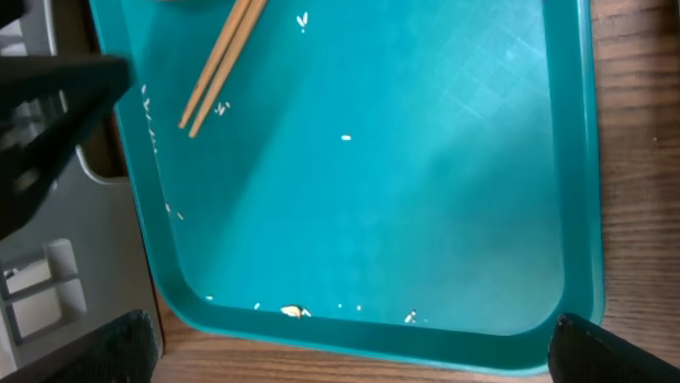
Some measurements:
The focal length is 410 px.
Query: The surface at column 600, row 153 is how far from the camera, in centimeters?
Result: about 17.9 cm
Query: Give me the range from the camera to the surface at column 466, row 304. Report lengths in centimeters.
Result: about 22.2 cm
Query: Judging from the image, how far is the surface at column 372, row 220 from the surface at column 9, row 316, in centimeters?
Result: about 23.7 cm
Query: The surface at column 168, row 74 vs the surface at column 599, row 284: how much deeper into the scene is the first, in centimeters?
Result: about 11.3 cm
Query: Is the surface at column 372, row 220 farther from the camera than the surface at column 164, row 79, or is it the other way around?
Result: the surface at column 164, row 79
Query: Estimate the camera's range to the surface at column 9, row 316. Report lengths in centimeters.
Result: about 26.5 cm
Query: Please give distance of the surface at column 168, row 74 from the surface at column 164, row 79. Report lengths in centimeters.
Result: about 0.6 cm
